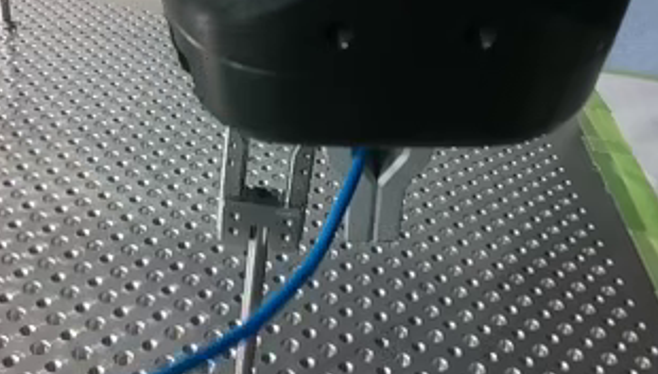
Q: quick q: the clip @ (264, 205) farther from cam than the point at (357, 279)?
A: No.
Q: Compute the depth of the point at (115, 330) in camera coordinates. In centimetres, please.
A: Around 32.9 cm.
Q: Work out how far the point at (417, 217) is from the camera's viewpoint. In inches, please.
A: Close to 17.8 in.
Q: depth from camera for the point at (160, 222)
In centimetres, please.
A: Roughly 41.0 cm.
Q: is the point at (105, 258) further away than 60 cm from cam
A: No.
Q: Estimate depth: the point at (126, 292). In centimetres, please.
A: The camera is 35.2 cm from the point at (126, 292).
